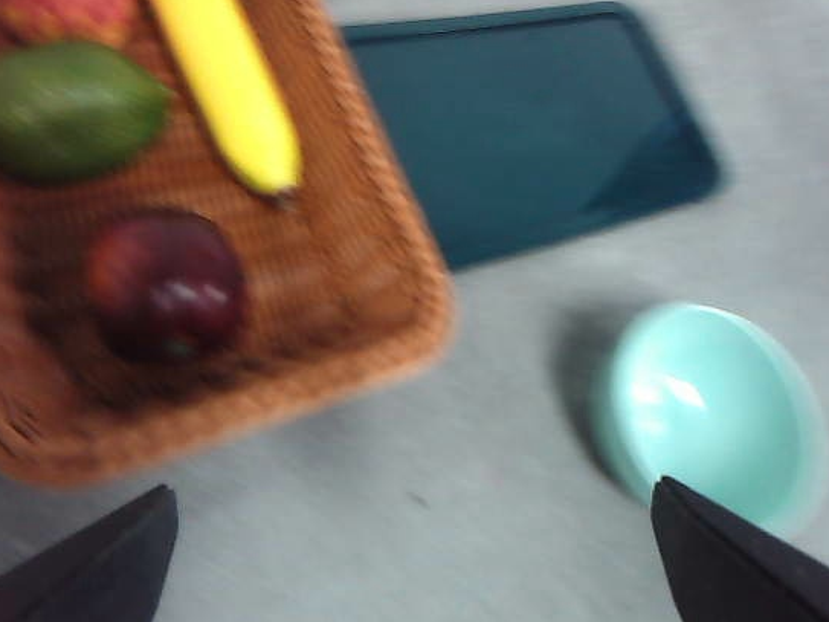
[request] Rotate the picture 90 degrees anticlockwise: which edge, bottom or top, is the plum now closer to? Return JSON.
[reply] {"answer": "bottom"}
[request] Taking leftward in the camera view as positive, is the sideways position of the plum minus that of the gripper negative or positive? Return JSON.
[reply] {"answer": "positive"}
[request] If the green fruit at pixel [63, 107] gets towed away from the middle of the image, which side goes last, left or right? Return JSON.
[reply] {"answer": "right"}
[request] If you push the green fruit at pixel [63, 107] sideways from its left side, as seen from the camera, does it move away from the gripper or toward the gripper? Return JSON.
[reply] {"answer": "toward the gripper"}
